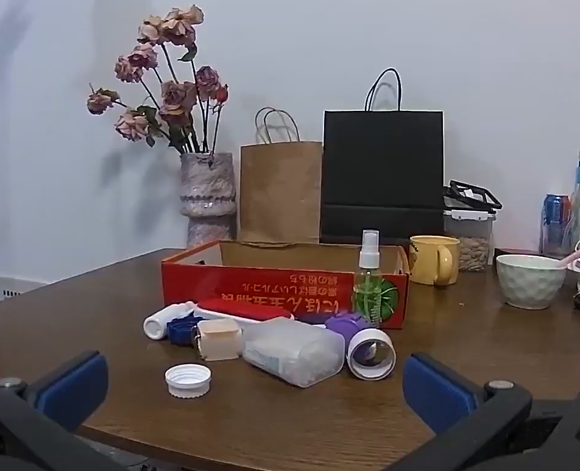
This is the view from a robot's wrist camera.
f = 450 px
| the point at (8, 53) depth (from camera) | 1288 mm |
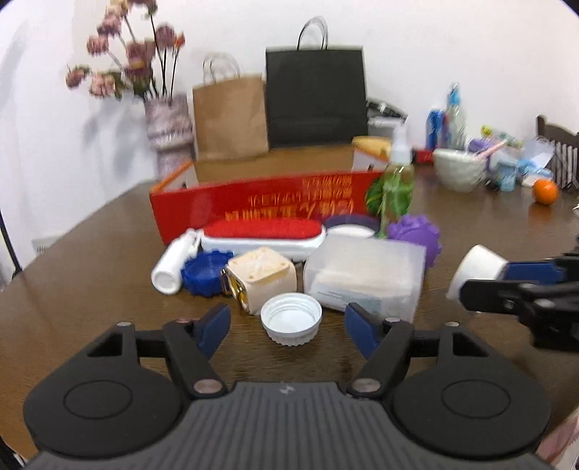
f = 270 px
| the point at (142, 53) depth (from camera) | 447 mm |
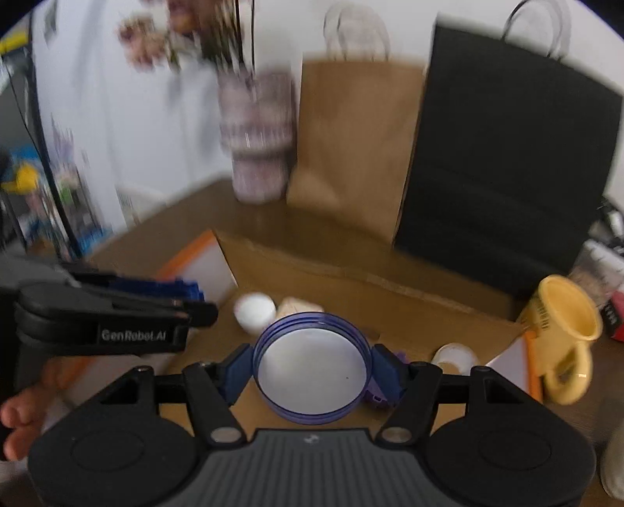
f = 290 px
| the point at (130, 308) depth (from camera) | 118 mm |
